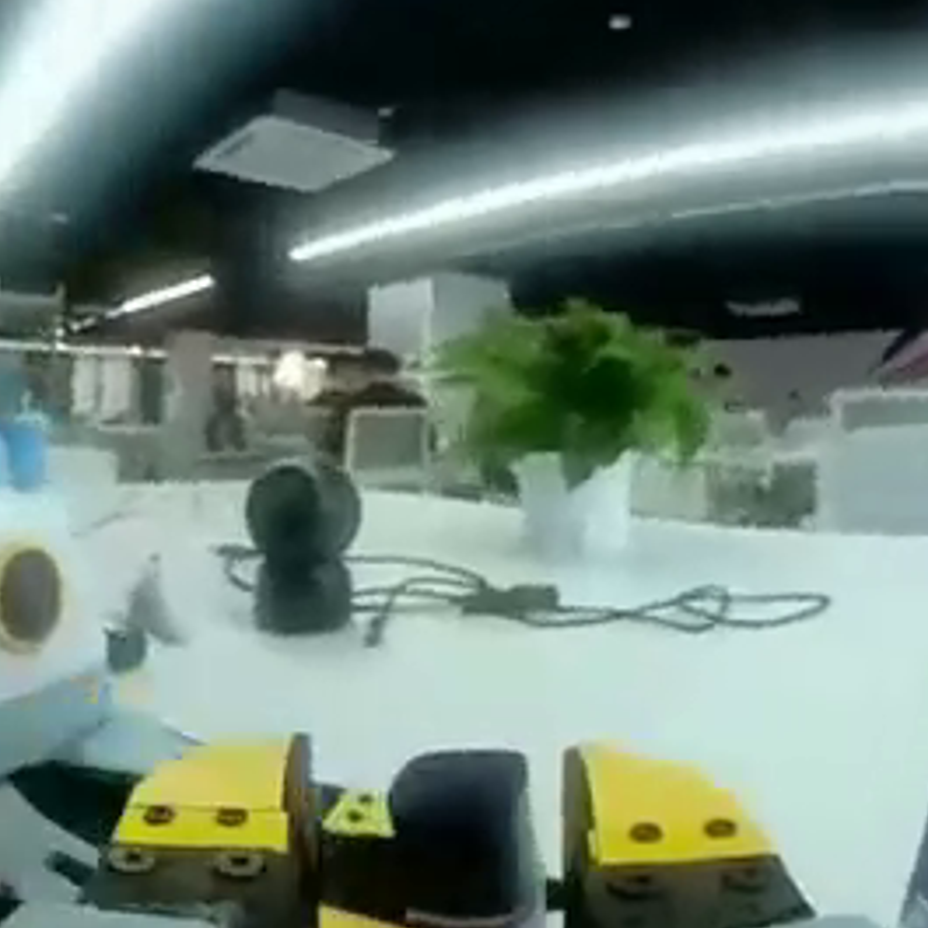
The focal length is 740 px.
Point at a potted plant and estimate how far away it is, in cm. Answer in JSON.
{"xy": [579, 393], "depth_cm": 84.4}
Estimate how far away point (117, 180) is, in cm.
408.0
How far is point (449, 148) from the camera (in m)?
3.92
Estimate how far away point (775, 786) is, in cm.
28.8
